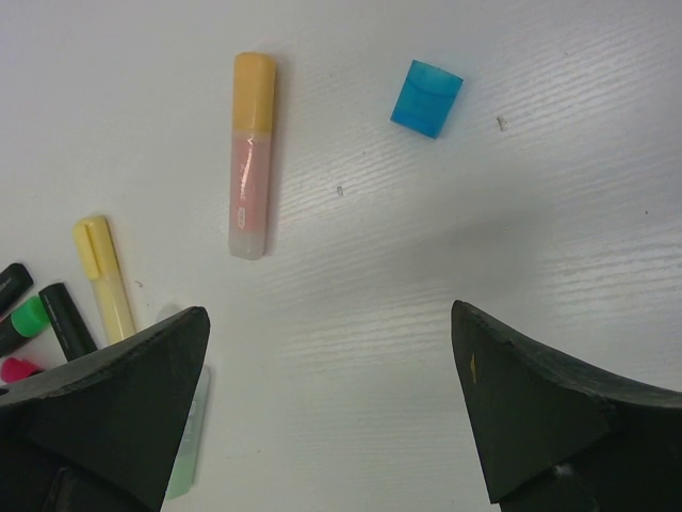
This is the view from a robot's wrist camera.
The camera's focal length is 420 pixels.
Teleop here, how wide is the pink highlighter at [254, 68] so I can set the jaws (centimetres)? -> The physical width of the pink highlighter at [254, 68] comes out to 2.2 centimetres.
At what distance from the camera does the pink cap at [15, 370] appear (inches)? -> Relative to the camera, the pink cap at [15, 370] sits at a depth of 14.7 inches.
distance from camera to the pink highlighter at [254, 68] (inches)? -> The depth of the pink highlighter at [254, 68] is 8.9 inches.
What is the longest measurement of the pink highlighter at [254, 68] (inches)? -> Lengthwise, the pink highlighter at [254, 68] comes in at around 4.6 inches.
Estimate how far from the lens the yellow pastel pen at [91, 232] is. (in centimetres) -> In this image, the depth of the yellow pastel pen at [91, 232] is roughly 30.2 centimetres.
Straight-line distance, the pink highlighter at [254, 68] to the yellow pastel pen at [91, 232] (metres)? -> A string stretched from the pink highlighter at [254, 68] to the yellow pastel pen at [91, 232] would measure 0.175 metres.
